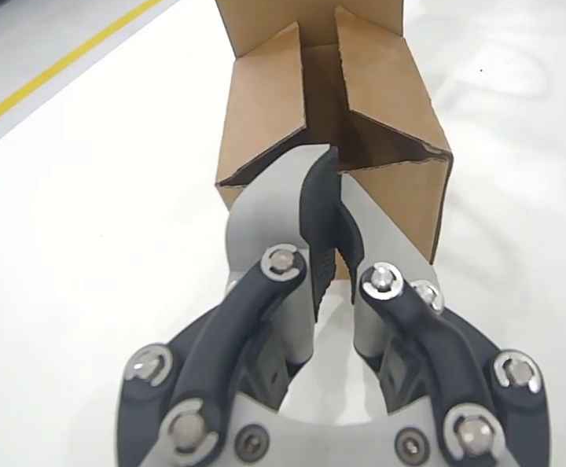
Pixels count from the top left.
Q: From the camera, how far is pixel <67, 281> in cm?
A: 23.3 centimetres
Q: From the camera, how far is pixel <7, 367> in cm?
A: 21.2 centimetres
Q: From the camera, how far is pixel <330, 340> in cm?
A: 18.0 centimetres
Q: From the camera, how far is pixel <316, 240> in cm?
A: 10.1 centimetres
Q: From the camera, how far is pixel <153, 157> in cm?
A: 27.6 centimetres
